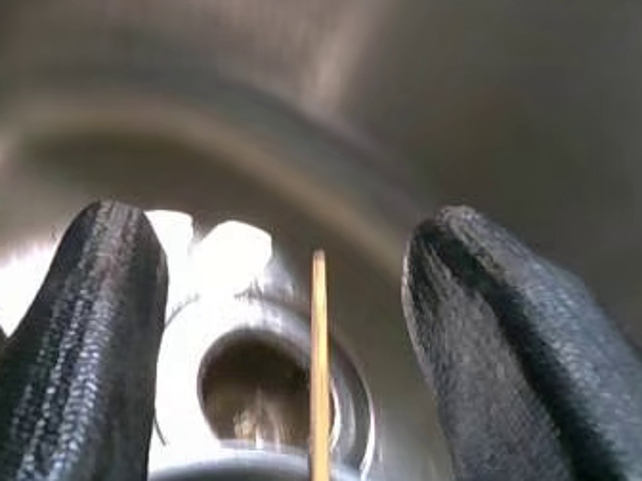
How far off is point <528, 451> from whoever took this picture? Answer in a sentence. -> In camera coordinates, point <528, 451> has a depth of 7.2 cm.
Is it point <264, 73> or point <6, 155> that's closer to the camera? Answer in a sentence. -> Looking at point <264, 73> and point <6, 155>, the camera sits closer to point <6, 155>.
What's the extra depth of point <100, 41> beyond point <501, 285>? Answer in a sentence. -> Depth-wise, point <100, 41> exceeds point <501, 285> by 26.5 cm.
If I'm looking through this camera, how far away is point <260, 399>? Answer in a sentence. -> Point <260, 399> has a depth from the camera of 36.8 cm.
